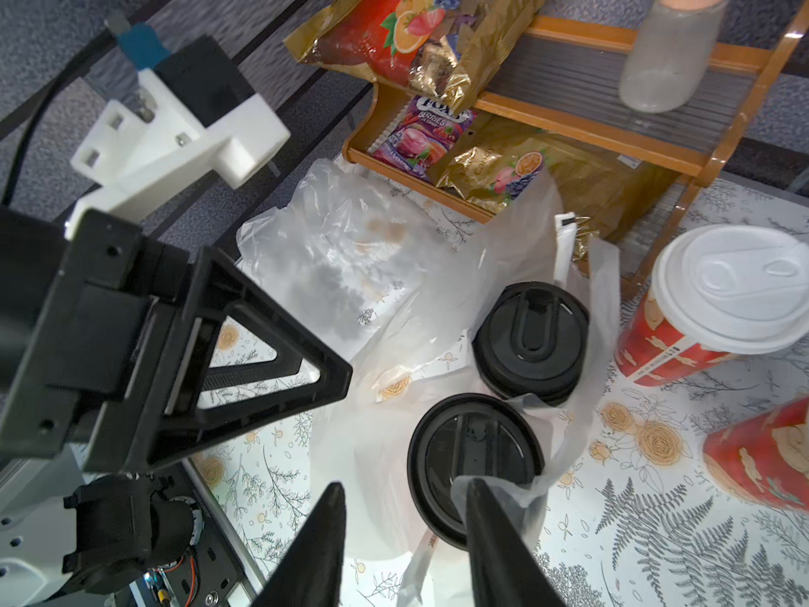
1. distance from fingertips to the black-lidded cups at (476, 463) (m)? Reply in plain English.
0.132 m, roughly.
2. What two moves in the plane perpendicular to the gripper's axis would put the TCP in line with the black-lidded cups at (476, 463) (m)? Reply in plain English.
It's 0.045 m right and 0.088 m down in the gripper's frame.
